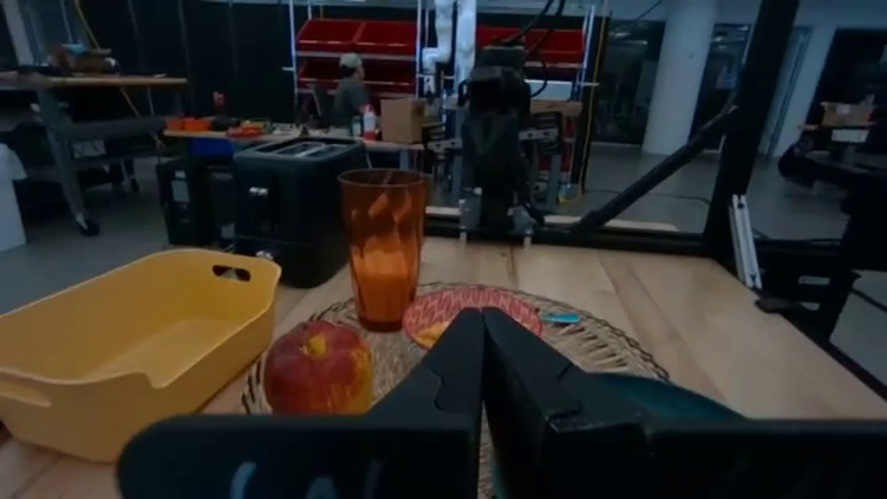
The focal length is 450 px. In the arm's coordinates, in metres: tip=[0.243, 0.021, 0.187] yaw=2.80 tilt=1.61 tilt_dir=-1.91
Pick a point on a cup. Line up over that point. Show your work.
Cup: pixel (383, 193)
Where the gripper would land: below the image
Error right in the image ≈ -0.070 m
Error up in the image ≈ 0.315 m
Image right, in the arm's axes = (cos(yaw), sin(yaw)) = (cos(2.80), sin(2.80)) = (-0.942, 0.335)
Image up, in the arm's axes = (-sin(yaw), cos(yaw)) = (-0.335, -0.942)
Move = error right × image right + error up × image up = -0.070 × (-0.942, 0.335) + 0.315 × (-0.335, -0.942) = (-0.040, -0.320) m
Target = tip + move = (0.243, 0.021) + (-0.040, -0.320) = (0.203, -0.299) m
Distance to move = √((-0.040)² + (-0.320)²) = 0.322 m
Lined up to begin with (within 0.02 m)? 0.322 ≥ 0.02, so no
